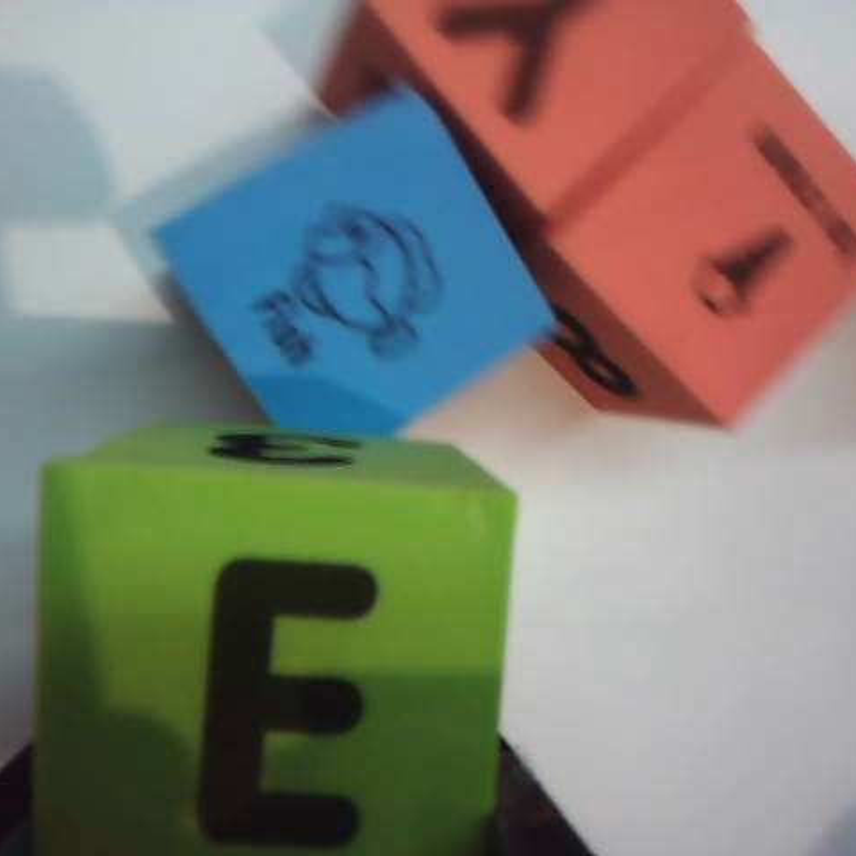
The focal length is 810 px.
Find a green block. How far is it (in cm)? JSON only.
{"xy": [275, 660], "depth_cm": 8.1}
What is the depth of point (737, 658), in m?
0.206
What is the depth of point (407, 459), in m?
0.102
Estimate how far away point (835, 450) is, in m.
0.206
